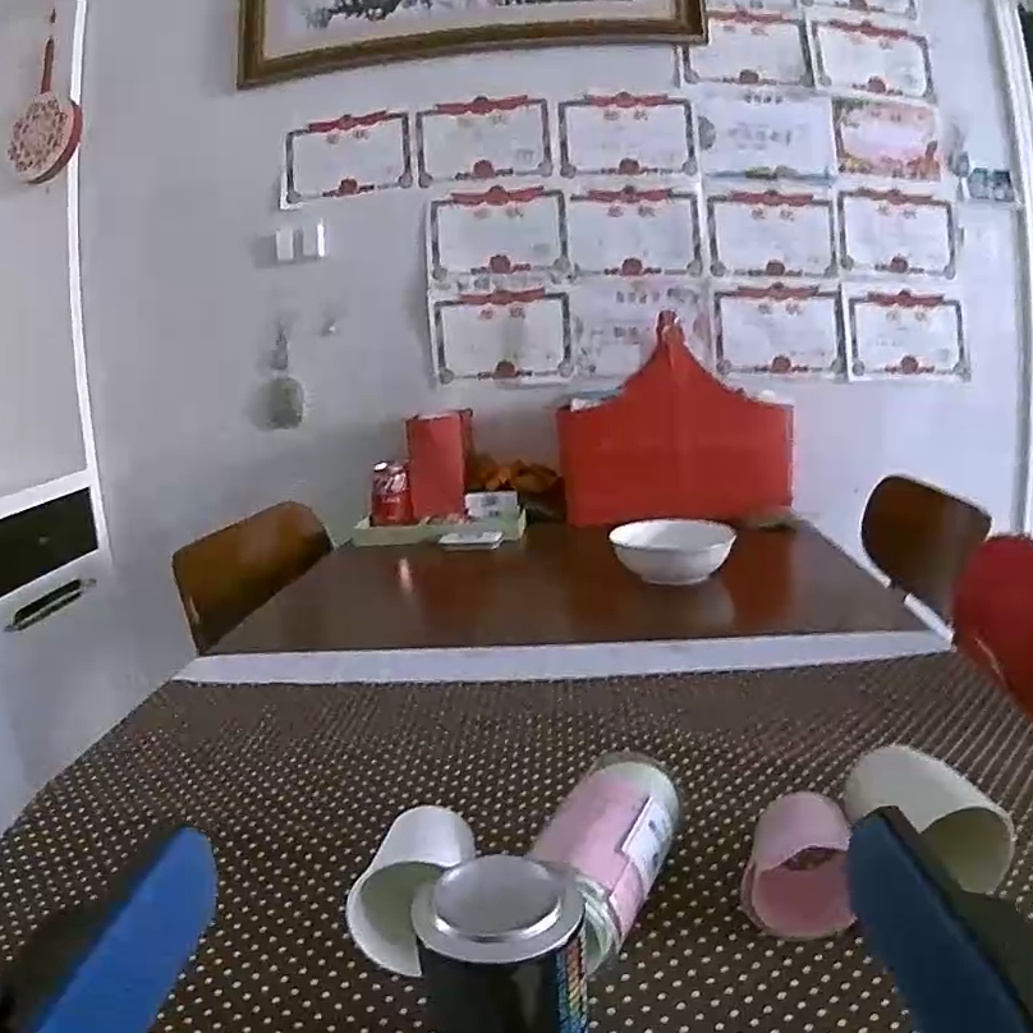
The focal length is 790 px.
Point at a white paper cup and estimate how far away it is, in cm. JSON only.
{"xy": [969, 832], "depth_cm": 38.5}
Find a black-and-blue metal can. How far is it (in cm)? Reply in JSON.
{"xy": [500, 924], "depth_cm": 26.4}
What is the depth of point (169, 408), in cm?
157.8
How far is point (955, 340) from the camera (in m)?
1.40
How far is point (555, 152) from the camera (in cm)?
136.2
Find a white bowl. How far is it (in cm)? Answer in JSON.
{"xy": [670, 555], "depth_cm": 98.7}
